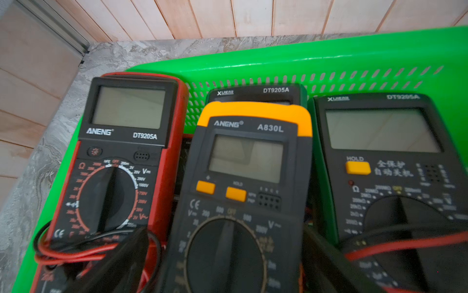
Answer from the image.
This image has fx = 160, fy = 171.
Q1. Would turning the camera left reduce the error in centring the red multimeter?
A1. yes

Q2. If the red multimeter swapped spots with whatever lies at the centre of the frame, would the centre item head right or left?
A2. left

